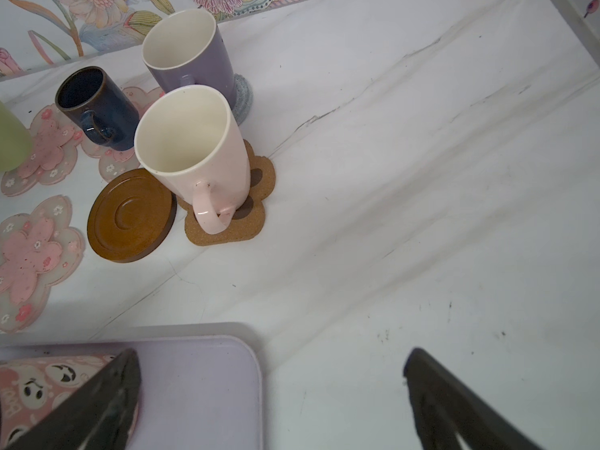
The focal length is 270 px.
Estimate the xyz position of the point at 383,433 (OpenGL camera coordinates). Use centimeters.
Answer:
(5.9, -14.3, -21.6)

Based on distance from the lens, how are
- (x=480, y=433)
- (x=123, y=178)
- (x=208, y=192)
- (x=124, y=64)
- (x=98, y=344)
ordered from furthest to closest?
(x=124, y=64) → (x=123, y=178) → (x=98, y=344) → (x=208, y=192) → (x=480, y=433)

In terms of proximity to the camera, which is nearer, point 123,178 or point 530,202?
point 530,202

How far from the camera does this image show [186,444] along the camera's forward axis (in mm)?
220

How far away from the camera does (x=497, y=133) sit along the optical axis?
0.946 ft

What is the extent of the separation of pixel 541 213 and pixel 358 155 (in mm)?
162

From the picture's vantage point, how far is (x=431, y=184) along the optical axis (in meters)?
0.28

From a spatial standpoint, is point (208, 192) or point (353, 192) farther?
point (353, 192)

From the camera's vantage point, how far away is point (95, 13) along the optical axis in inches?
16.02

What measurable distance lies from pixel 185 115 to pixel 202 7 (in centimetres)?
33.0

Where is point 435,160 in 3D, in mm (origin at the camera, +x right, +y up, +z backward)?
(134, 62, -286)

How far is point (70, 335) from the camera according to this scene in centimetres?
26.2

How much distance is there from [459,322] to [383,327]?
58mm

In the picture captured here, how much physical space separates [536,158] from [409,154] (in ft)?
0.35

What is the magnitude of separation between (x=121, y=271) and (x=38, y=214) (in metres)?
0.16

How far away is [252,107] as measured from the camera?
0.34 metres

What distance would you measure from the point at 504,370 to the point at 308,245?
0.556 feet

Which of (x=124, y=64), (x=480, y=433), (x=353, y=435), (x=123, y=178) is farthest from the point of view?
(x=124, y=64)

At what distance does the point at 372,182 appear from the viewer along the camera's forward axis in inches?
11.24

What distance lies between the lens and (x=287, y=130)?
32.0cm

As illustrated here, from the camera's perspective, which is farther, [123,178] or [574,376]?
[123,178]

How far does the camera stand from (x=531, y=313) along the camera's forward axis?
234 mm

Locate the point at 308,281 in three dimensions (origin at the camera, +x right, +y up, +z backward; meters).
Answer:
(0.006, -0.049, -0.258)
